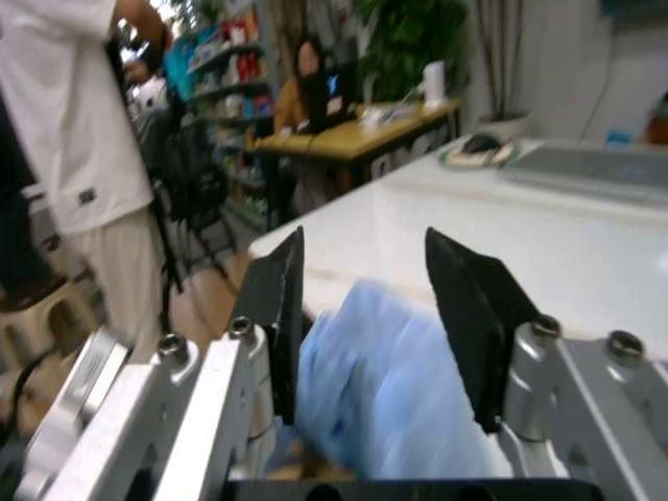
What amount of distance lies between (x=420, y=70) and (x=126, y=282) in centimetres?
233.1

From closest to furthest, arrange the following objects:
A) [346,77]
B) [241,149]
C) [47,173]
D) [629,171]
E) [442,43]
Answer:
[629,171]
[47,173]
[346,77]
[442,43]
[241,149]

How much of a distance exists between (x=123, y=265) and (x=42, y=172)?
0.313 m

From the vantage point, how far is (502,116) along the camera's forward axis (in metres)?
2.498

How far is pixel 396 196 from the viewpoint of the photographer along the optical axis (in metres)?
0.856

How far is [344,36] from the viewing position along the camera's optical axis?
3560 millimetres

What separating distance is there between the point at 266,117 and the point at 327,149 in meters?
1.600

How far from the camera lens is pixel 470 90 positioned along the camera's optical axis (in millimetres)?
2918

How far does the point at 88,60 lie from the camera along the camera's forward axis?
1.023 meters

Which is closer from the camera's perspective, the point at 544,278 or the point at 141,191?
the point at 544,278

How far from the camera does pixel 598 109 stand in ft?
7.012

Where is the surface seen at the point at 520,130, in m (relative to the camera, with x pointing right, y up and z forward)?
(1.296, 0.598, 2.277)

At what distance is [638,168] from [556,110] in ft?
6.834

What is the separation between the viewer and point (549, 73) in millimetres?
2335

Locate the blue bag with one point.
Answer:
(386, 391)

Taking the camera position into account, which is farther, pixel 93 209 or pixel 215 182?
pixel 215 182

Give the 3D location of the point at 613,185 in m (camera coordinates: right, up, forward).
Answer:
(0.512, 0.085, 0.602)

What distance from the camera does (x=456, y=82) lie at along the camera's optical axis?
117.85 inches
